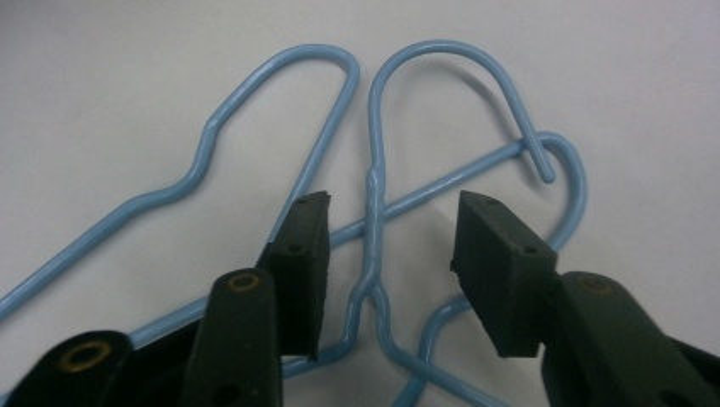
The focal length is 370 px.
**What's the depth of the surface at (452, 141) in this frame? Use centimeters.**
Somewhere near 12.6 centimeters.

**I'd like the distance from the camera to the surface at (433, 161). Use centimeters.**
Estimated at 12.5 centimeters.

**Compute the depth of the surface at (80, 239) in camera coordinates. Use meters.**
Approximately 0.120 meters.

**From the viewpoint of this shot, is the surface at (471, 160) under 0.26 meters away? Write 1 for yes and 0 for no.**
1

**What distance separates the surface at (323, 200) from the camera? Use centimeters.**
Close to 9.3 centimeters.

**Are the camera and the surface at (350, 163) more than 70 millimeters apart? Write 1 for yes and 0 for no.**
1

